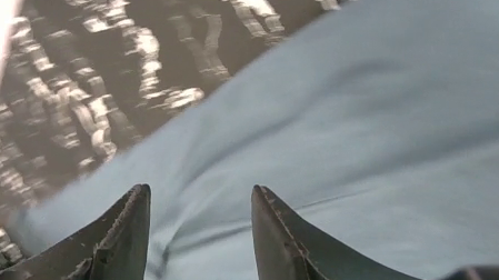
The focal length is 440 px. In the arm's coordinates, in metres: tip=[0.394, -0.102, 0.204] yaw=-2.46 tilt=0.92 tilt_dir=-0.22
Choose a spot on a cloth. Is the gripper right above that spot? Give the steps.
Cloth: pixel (398, 120)
Going straight down, the gripper lands at: (380, 123)
Offset right in the image: about 0.012 m
Offset up in the image: about 0.003 m
Image right, in the arm's axes = (cos(yaw), sin(yaw)) = (cos(-2.46), sin(-2.46)) = (-0.777, -0.630)
Image up, in the arm's axes = (-sin(yaw), cos(yaw)) = (0.630, -0.777)
Move = offset right * image right + offset up * image up = 0.012 * (-0.777, -0.630) + 0.003 * (0.630, -0.777) = (-0.007, -0.010) m
Goal = tip + move = (0.394, -0.102) + (-0.007, -0.010) = (0.387, -0.112) m
Length of the move = sqrt((-0.007)^2 + (-0.010)^2) = 0.012 m
Lined up (within 0.02 m)? 0.012 < 0.02, so yes
